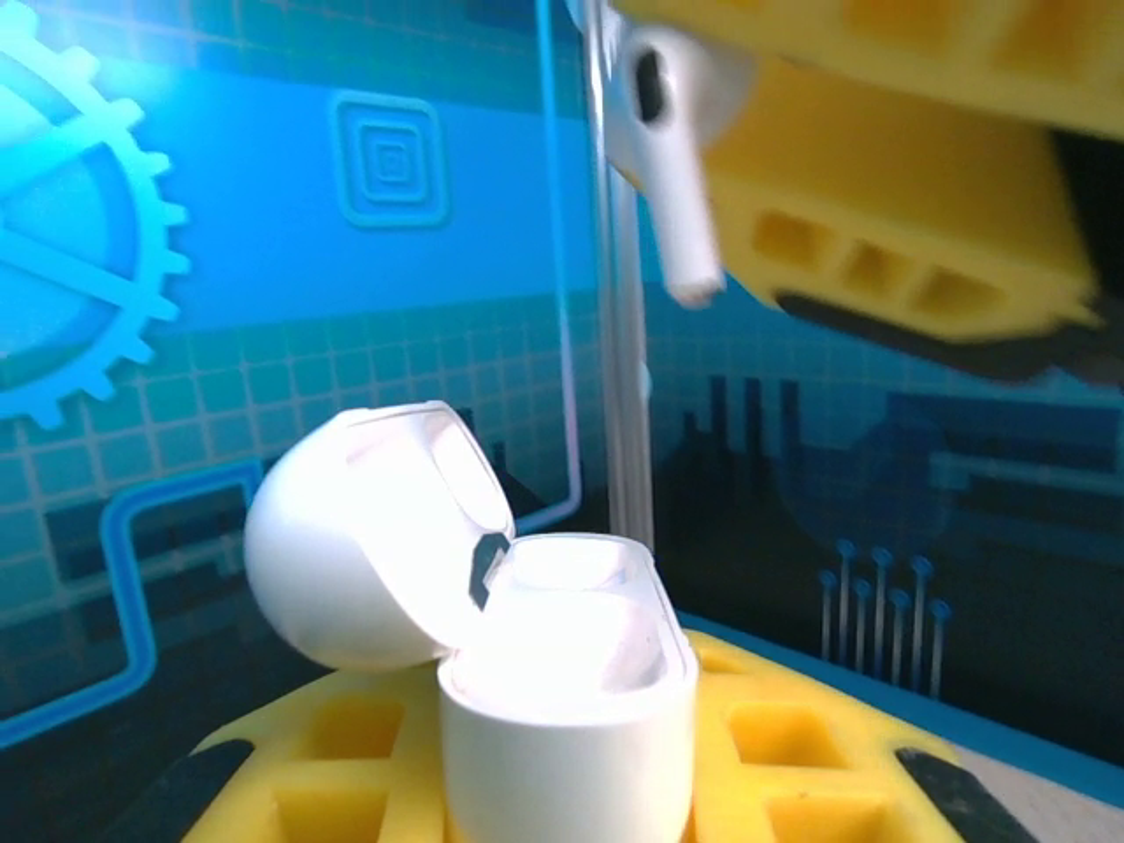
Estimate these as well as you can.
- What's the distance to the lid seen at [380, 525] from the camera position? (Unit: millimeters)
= 60
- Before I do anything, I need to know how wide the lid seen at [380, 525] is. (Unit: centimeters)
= 2.3
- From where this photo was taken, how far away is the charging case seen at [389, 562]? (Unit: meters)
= 0.057
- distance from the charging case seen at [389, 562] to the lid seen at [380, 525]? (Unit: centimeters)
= 0.4
